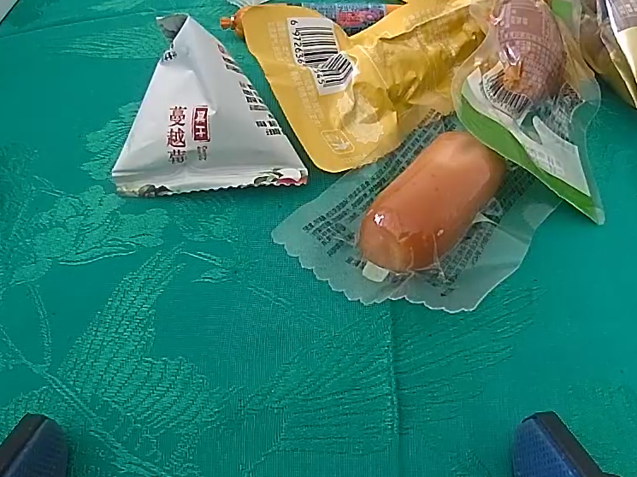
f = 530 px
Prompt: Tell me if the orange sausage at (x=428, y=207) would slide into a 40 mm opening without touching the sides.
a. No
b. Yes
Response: b. Yes

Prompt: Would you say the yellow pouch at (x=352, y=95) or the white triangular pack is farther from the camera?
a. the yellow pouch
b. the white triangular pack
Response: a. the yellow pouch

